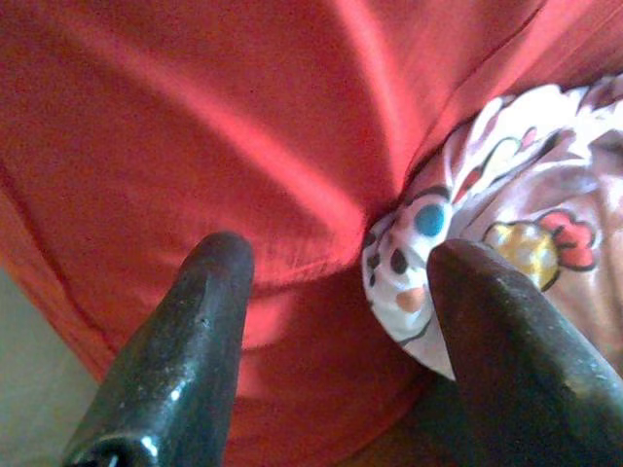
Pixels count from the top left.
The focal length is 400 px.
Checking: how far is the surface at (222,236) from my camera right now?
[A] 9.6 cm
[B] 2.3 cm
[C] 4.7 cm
A
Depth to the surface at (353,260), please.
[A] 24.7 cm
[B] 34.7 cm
B
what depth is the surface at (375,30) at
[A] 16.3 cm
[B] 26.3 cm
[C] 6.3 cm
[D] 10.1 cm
A
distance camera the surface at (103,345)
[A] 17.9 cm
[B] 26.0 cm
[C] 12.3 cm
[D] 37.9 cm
B
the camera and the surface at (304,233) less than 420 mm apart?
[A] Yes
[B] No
A
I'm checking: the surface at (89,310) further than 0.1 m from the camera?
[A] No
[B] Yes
B
